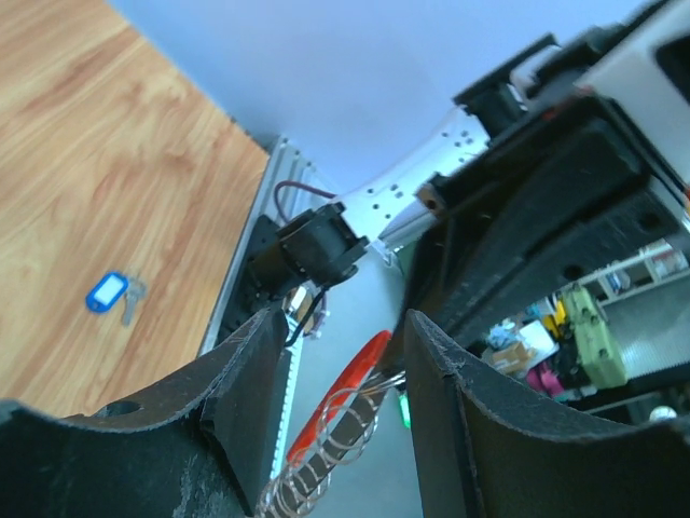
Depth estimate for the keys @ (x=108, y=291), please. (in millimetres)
425mm
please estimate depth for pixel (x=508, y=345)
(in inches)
145.0in
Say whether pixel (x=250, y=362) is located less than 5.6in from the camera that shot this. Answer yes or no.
yes
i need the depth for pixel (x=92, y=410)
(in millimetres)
372mm
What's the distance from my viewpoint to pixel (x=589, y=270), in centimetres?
17.9cm
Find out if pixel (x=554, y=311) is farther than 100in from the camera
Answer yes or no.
yes
